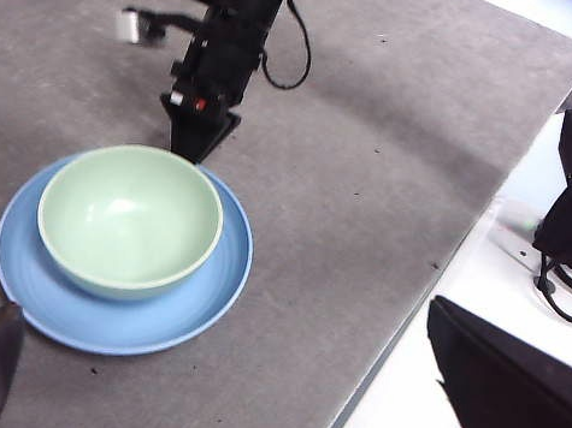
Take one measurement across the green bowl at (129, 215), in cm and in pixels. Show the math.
Actual size ≈ 14.1 cm
Opposite edges: (64, 270), (194, 167)
Apparent size = √((194 − 64)² + (270 − 167)²) = 166 px
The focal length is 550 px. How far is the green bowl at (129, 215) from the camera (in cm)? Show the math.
Depth = focal length × actual size ÷ apparent size = 550 × 14.1 ÷ 166 = 46.7 cm
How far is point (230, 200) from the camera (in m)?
0.501
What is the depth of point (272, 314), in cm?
45.9
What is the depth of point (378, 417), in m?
0.412
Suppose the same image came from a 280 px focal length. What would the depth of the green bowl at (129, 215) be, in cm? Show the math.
Depth = focal length × actual size ÷ apparent size = 280 × 14.1 ÷ 166 = 23.8 cm
